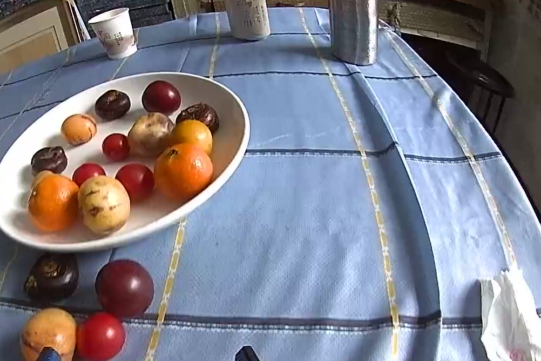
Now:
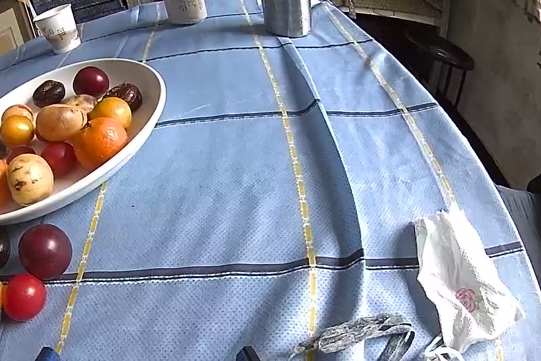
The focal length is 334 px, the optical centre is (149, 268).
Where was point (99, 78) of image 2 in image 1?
[171, 95]
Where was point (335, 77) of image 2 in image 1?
[406, 115]
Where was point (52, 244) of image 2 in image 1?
[134, 283]
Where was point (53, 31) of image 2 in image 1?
[109, 35]
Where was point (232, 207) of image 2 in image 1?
[320, 255]
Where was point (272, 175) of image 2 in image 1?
[357, 223]
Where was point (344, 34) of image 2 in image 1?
[408, 66]
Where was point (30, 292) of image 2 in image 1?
[109, 333]
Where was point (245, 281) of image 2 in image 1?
[333, 337]
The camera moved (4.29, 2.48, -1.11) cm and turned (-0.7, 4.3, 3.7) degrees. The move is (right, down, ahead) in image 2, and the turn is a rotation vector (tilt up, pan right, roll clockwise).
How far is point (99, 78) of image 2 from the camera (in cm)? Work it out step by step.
Match in image 1: (171, 95)
Lens distortion: too large to triangulate
Depth by eye ≈ 31.8 cm
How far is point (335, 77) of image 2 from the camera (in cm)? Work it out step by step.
Match in image 1: (406, 115)
Lens distortion: too large to triangulate
Depth by eye ≈ 28.2 cm
